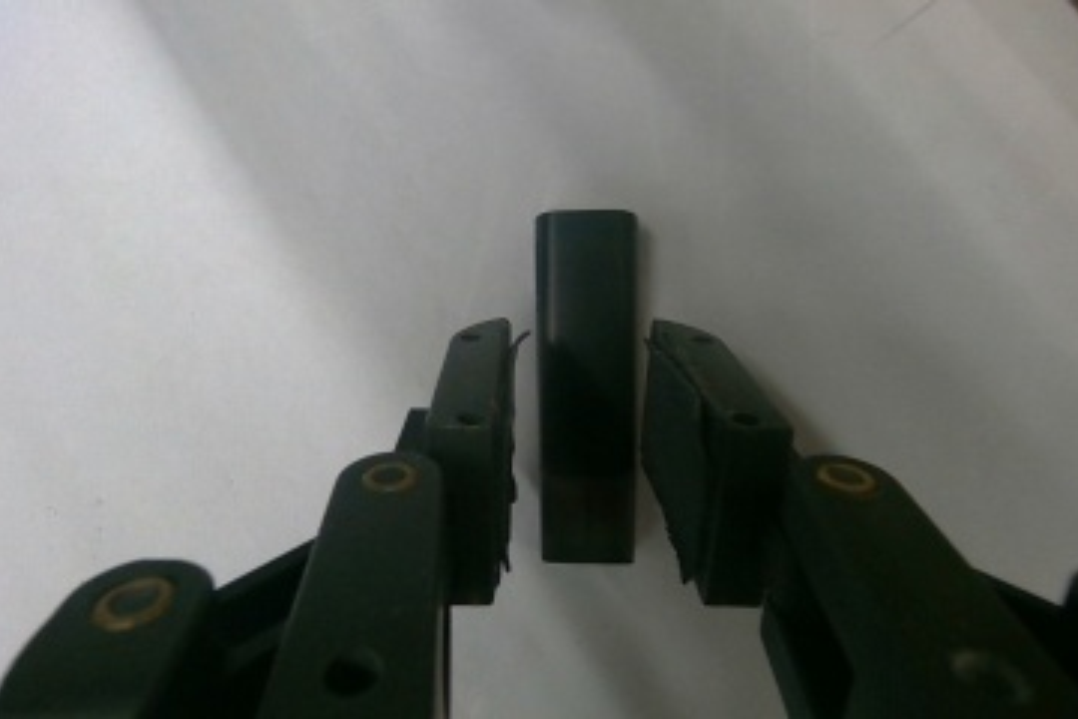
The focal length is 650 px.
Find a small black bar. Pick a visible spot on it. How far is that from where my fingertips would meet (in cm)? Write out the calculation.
Where the fingertips would meet: at (580, 397), depth ≈ 11.2 cm
Small black bar: at (585, 384), depth ≈ 11.1 cm
Forward = object depth - fingertip depth = 11.1 - 11.2 = -0.1 cm
Right of the fingertips ≈ 0.1 cm
Down from the fingertips ≈ -0.2 cm
Total distance = √(forward² + right² + down²) = √((-0.1)² + 0.1² + (-0.2)²) = 0.2 cm
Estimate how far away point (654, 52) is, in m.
0.127
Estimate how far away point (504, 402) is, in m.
0.086
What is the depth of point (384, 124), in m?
0.130
